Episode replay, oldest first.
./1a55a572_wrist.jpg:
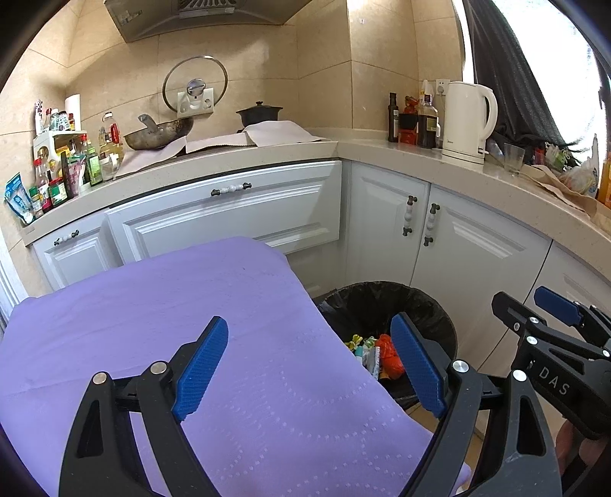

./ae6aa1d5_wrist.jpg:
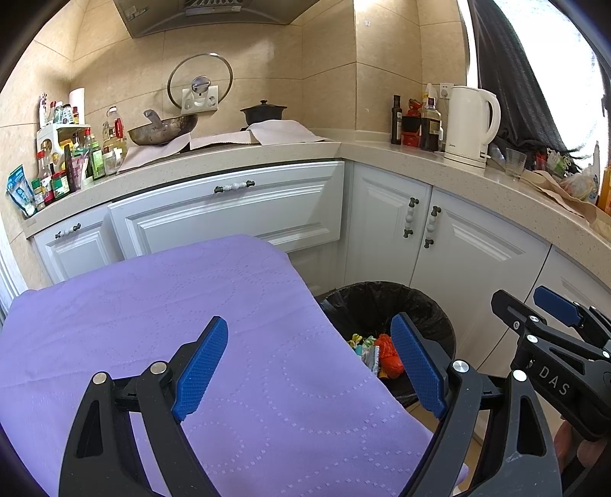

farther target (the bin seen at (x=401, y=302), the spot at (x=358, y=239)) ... spot at (x=358, y=239)
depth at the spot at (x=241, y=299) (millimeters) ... 326
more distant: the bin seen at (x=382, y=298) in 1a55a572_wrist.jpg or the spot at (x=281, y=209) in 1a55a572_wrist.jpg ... spot at (x=281, y=209) in 1a55a572_wrist.jpg
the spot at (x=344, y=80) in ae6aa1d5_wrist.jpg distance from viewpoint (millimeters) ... 783
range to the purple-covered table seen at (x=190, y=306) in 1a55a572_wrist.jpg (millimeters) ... 316
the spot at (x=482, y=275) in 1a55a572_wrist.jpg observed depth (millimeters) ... 442
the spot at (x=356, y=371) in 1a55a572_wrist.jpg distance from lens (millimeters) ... 227
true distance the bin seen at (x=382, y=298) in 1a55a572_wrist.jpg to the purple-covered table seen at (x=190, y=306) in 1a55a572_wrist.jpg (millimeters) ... 372
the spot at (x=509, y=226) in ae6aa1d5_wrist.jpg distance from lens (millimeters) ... 352
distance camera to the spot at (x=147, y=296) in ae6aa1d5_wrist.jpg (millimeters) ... 320
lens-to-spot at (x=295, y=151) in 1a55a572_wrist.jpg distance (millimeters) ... 695
